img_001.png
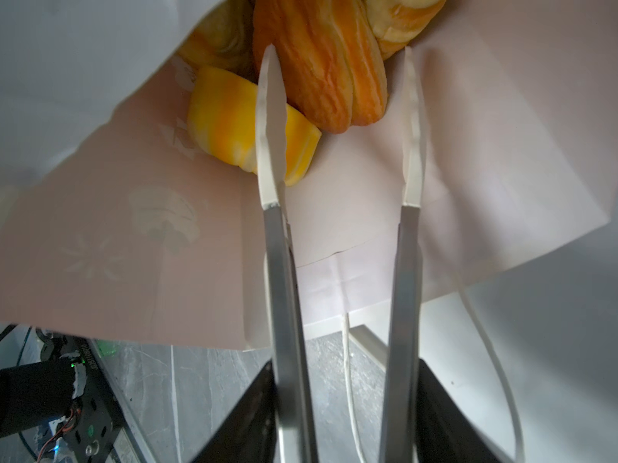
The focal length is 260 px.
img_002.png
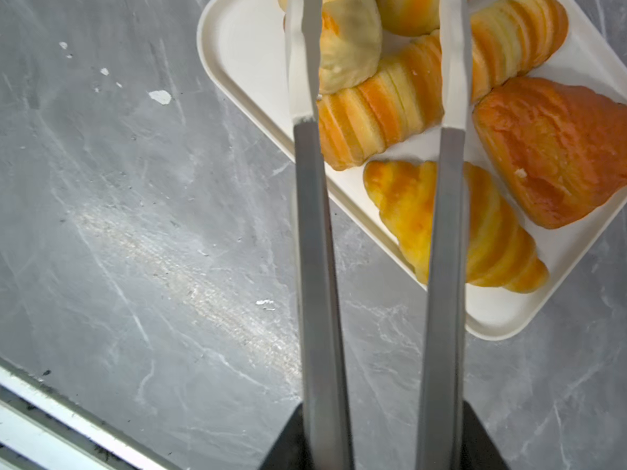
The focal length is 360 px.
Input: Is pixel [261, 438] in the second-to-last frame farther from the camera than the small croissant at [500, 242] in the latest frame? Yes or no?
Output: No
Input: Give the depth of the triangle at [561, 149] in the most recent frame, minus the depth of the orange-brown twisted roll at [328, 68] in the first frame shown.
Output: 3.1 in
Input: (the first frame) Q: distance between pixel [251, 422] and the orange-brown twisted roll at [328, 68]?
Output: 5.6 in
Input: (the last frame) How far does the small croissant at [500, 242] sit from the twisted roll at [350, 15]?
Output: 6.0 in
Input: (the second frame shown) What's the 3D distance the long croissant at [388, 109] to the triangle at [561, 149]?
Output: 4.7 in
